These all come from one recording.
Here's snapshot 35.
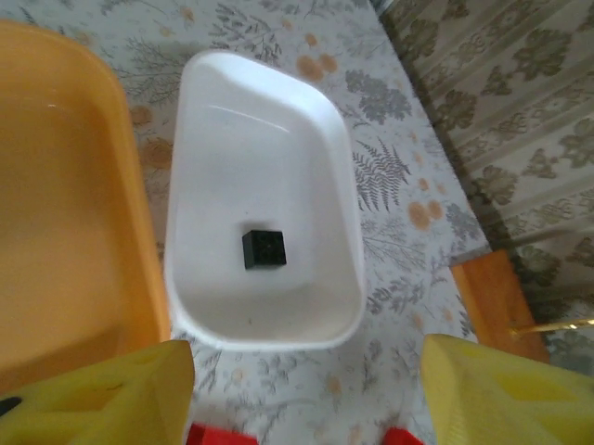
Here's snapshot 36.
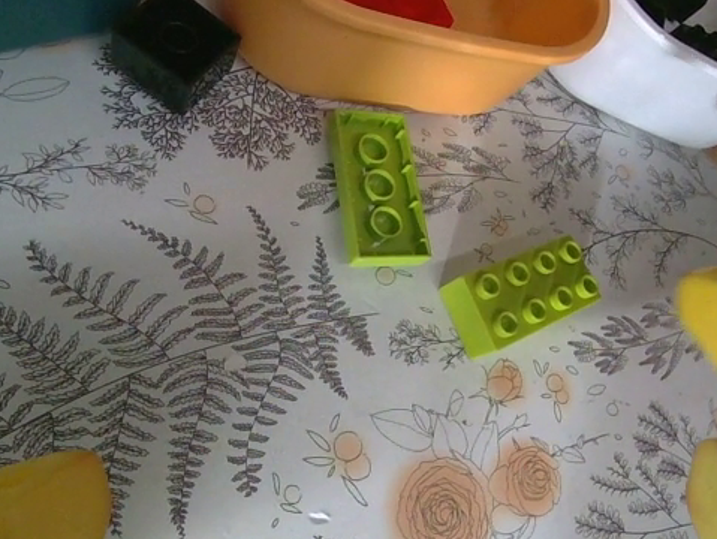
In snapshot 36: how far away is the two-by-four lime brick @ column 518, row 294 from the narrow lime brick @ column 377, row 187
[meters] Approx. 0.070 metres
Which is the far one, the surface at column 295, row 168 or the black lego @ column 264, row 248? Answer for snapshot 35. The surface at column 295, row 168
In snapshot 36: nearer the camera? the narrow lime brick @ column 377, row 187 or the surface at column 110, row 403 The surface at column 110, row 403
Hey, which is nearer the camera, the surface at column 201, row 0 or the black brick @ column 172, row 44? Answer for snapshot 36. The black brick @ column 172, row 44
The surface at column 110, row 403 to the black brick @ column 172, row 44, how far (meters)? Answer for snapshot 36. Approx. 0.121 metres
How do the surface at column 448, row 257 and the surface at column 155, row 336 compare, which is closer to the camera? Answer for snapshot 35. The surface at column 155, row 336
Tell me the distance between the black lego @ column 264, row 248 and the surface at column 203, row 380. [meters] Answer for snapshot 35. Approx. 0.113 metres
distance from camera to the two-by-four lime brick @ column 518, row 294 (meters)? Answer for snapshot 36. Approx. 0.228 metres
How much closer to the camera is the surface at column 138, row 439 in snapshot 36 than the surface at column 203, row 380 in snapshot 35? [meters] 0.090 metres
